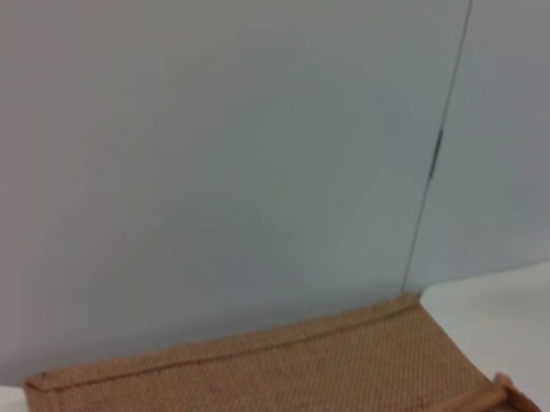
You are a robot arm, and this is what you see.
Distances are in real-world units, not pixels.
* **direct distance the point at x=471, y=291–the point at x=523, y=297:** 0.052 metres
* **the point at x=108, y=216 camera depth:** 0.330 metres
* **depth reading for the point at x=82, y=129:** 0.305 metres
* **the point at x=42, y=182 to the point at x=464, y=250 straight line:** 0.408 metres
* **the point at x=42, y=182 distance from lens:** 0.304 metres
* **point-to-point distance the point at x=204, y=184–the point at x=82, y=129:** 0.088 metres
